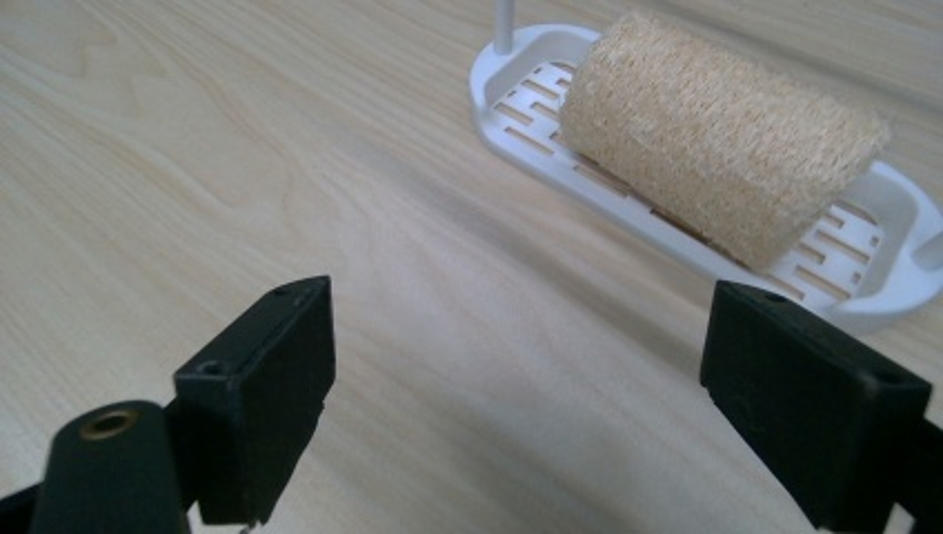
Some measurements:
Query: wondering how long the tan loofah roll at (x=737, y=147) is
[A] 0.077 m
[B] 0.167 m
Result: A
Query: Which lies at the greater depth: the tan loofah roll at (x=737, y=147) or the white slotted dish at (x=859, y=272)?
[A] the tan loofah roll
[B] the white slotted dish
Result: B
